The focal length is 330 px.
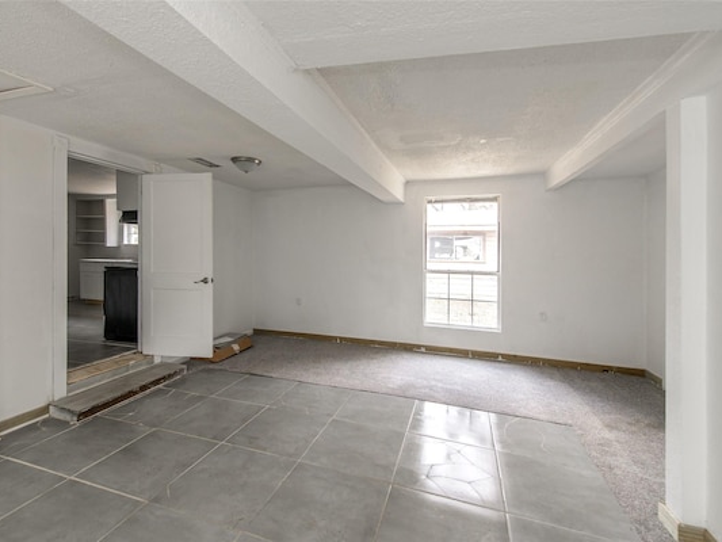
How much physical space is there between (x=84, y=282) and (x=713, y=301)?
920cm

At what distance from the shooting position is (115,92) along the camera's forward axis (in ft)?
6.54

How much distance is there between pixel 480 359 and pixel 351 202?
288 cm

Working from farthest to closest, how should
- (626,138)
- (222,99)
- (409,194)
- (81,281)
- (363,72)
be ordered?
(81,281) → (409,194) → (626,138) → (363,72) → (222,99)

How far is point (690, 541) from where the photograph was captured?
5.40 feet

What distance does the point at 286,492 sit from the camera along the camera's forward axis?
6.04 feet

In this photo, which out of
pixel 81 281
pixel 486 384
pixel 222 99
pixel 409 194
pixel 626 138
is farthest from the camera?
pixel 81 281

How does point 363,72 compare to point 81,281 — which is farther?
point 81,281

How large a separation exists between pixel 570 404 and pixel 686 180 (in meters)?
2.31

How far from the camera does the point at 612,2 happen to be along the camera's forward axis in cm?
111

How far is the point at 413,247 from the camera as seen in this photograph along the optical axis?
4.78 m

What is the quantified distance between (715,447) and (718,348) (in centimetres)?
45

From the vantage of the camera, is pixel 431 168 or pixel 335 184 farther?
pixel 335 184

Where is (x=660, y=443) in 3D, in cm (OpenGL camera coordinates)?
(217, -127, -257)

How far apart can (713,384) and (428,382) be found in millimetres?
2275

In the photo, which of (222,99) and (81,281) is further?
(81,281)

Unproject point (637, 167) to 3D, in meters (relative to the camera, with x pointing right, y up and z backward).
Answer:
(2.84, 1.08, -3.61)

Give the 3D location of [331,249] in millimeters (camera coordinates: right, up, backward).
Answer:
(-509, 334, -5160)

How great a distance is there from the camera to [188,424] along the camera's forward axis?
98.7 inches

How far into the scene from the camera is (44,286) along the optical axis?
2.54 meters

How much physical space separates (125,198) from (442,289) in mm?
4493

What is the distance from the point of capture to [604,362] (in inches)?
164

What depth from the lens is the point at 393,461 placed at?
86.5 inches
